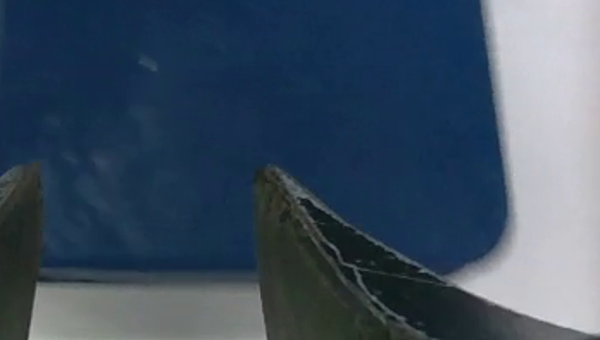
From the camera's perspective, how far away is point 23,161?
8.15 inches

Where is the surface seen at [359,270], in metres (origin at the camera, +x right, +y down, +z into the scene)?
(0.007, 0.012, 0.095)

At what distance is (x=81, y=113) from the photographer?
0.709 ft

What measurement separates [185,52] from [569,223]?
0.23 m

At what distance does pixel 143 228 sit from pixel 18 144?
45mm

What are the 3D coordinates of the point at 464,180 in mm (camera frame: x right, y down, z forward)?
(55, 3, 274)

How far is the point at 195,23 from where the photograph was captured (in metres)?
0.24

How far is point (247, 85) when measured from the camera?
0.798 feet

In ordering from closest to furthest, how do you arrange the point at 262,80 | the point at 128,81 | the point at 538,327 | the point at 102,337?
the point at 538,327
the point at 128,81
the point at 262,80
the point at 102,337

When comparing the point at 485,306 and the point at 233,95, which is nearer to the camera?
the point at 485,306

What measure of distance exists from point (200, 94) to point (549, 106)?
0.22m

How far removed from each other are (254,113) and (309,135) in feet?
0.07

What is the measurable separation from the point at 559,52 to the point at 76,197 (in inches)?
10.85

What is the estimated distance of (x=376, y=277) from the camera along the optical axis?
0.308 feet

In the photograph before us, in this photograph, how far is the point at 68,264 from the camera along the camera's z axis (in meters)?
0.21

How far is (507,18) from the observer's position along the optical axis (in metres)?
0.39

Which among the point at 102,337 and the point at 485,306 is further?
the point at 102,337

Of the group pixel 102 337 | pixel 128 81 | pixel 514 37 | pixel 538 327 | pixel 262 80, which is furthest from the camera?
pixel 514 37

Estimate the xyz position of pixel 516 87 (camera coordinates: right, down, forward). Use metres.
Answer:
(0.102, -0.041, 0.383)

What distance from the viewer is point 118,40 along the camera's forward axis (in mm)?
224

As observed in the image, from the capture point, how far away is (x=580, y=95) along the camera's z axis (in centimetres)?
40.1

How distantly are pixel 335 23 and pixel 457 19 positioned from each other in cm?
5.0

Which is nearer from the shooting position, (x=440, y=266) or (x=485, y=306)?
(x=485, y=306)
